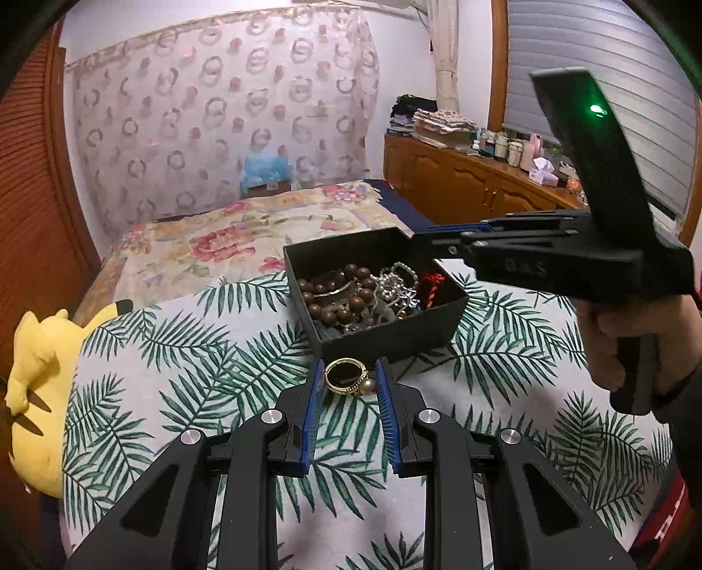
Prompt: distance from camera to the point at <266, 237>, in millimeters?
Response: 988mm

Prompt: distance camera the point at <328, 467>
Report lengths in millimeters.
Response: 160mm

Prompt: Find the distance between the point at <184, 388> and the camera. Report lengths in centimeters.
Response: 19.5cm

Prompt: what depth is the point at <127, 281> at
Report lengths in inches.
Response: 28.4in

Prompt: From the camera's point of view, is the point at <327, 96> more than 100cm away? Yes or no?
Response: yes

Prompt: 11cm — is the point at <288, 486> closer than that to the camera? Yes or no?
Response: no

